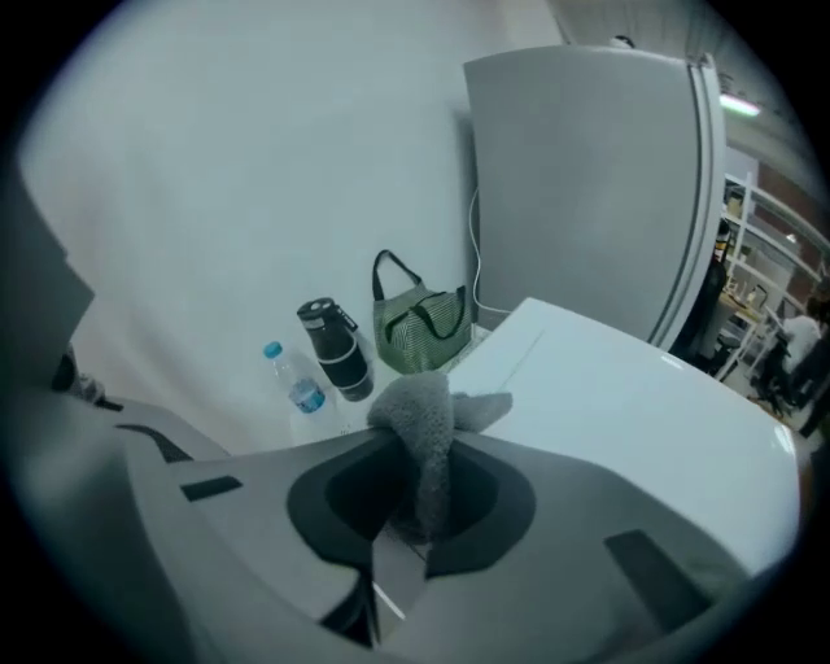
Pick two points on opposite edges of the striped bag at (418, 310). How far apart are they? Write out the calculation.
Actual size: about 22.9 cm
Endpoints: (373, 312), (468, 309)
Apparent size = sqrt((468 - 373)^2 + (312 - 309)^2) = 95 px
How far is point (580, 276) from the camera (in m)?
0.407
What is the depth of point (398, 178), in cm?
41.1
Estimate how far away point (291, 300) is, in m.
0.368
